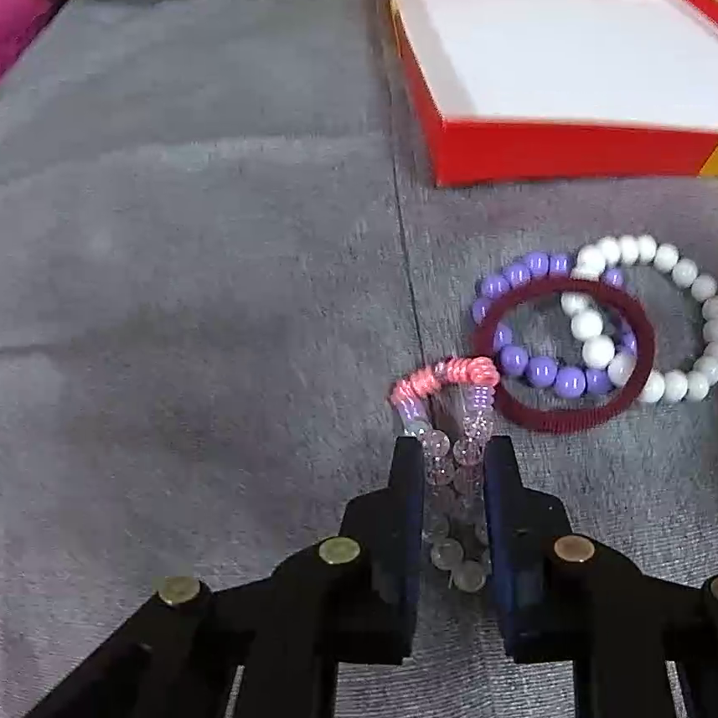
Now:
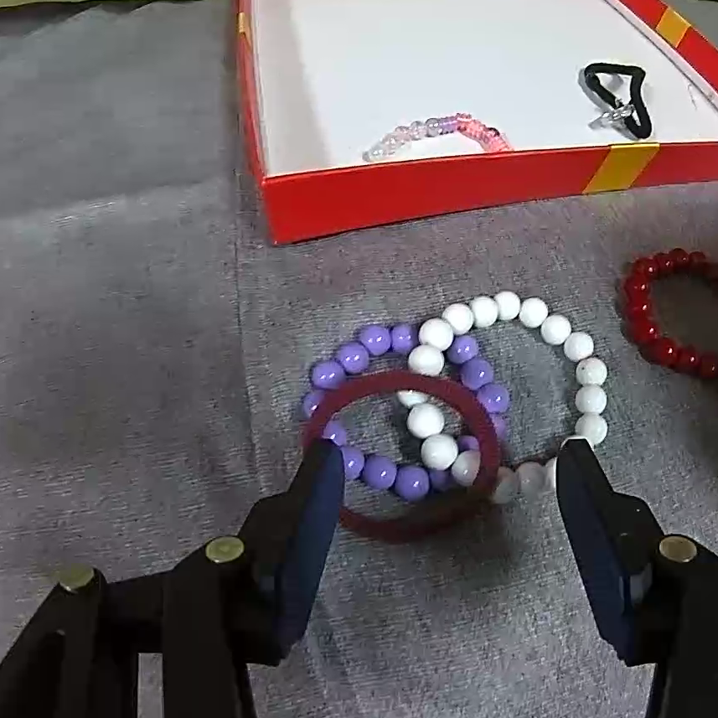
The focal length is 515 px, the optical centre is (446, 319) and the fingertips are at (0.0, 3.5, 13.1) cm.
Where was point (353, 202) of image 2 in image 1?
[511, 154]
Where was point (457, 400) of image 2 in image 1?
[621, 303]
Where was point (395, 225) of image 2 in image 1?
[542, 182]
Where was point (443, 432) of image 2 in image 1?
[603, 334]
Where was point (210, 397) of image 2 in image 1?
[374, 302]
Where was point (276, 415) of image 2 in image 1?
[444, 318]
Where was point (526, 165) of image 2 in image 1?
[654, 140]
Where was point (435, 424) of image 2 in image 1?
[596, 327]
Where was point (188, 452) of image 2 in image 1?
[351, 346]
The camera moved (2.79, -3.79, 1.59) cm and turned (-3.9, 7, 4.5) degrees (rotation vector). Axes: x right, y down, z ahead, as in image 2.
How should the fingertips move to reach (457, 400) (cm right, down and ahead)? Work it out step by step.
In image 1: (621, 303)
Lens distortion: small
Without the rotation = (621, 303) rotated by (3.9, -7, -4.5) degrees = (551, 258)
Parallax in y = 258 - 400 = -142 px
Pixels from centre = 258 - 319 = -61 px
Depth = (focal length · move down - pixels from centre · move ahead) / parallax = (515 · (-3.79) - (-61) · 1.59) / (-142) = (-1951.85 - (-96.99)) / (-142) = -1854.86 / (-142) = 13.1 cm
Right of the camera = (x - centre x) · depth / focal length = (457 - 446) · 13.1 / 515 = 0.3 cm
Down from the camera = (y - centre y) · depth / focal length = (400 - 319) · 13.1 / 515 = 2.1 cm
From the fingertips = (right, down, depth) - fingertips = (0.3, 2.1, 13.1) - (0.0, 3.5, 13.1) = (0.3, -1.4, 0.0) cm
Between the fingers? maybe
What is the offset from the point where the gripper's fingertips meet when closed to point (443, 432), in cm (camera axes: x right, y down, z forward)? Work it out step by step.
In image 1: (603, 334)
Lens distortion: small
Without the rotation = (603, 334) rotated by (3.9, -7, -4.5) degrees = (536, 289)
Parallax in y = 289 - 432 = -143 px
Pixels from centre = 289 - 319 = -30 px
Depth = (focal length · move down - pixels from centre · move ahead) / parallax = (515 · (-3.79) - (-30) · 1.59) / (-143) = (-1951.85 - (-47.7)) / (-143) = -1904.15 / (-143) = 13.3 cm
Right of the camera = (x - centre x) · depth / focal length = (443 - 446) · 13.3 / 515 = -0.1 cm
Down from the camera = (y - centre y) · depth / focal length = (432 - 319) · 13.3 / 515 = 2.9 cm
From the fingertips = (right, down, depth) - fingertips = (-0.1, 2.9, 13.3) - (0.0, 3.5, 13.1) = (-0.1, -0.6, 0.2) cm
Between the fingers? yes
